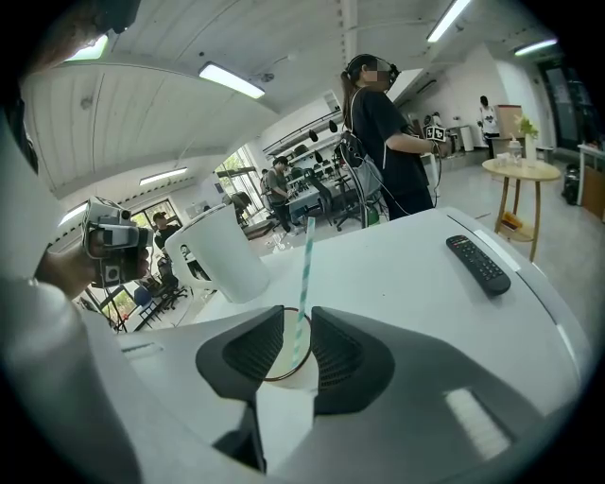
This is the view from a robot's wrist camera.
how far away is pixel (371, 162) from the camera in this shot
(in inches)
about 26.4 in
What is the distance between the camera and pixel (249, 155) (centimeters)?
about 477.4 cm
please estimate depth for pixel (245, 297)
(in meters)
about 0.358 m
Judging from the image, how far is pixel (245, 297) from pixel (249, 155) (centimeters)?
about 578.7 cm
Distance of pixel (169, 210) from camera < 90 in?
no
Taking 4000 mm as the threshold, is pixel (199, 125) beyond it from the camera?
no
